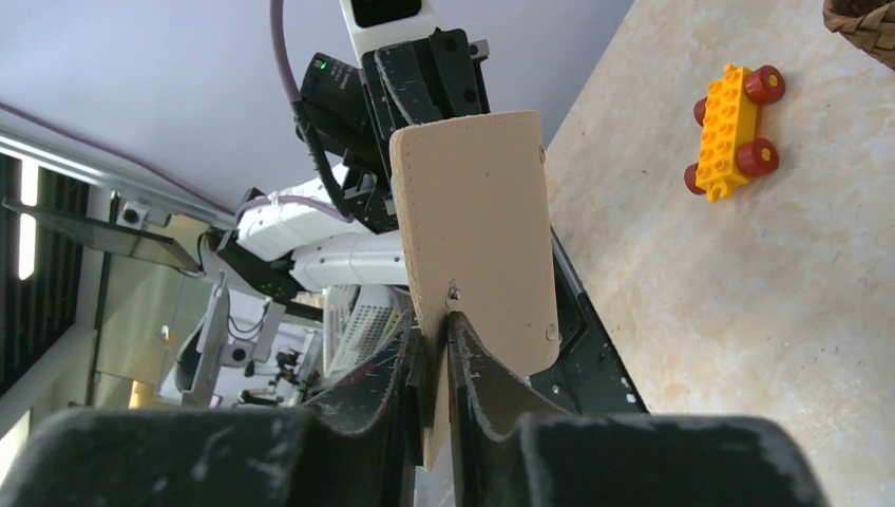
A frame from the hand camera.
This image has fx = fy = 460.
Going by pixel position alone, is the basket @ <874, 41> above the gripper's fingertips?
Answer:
yes
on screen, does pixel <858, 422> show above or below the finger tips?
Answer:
below
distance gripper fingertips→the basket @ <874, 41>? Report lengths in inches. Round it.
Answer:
11
